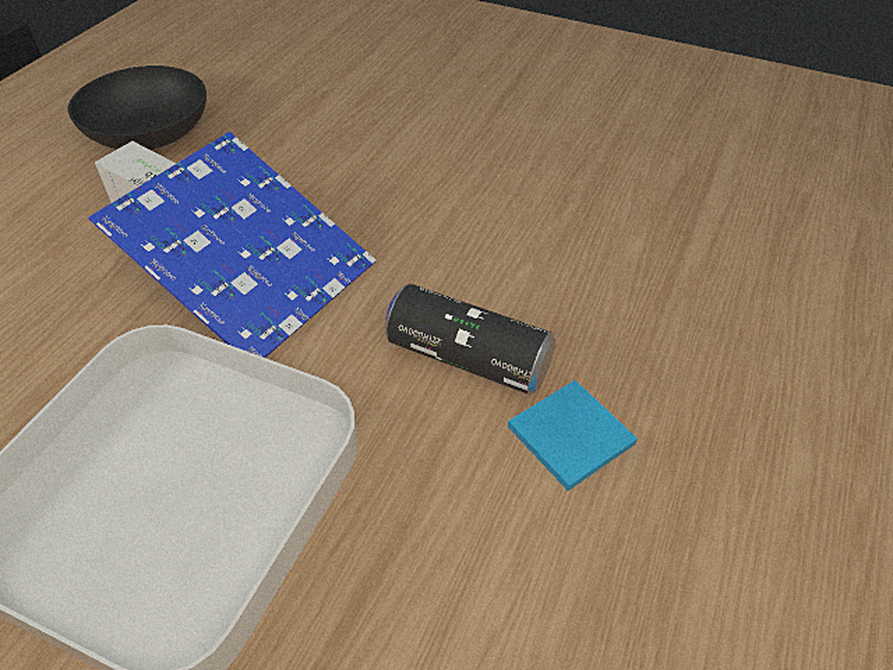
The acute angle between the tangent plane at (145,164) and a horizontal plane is 0 deg.
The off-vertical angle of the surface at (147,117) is 88 deg.
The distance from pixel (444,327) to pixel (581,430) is 13 cm.
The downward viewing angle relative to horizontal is 48 deg.
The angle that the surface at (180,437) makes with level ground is 0 deg.
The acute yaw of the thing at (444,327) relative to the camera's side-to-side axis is 25 deg.
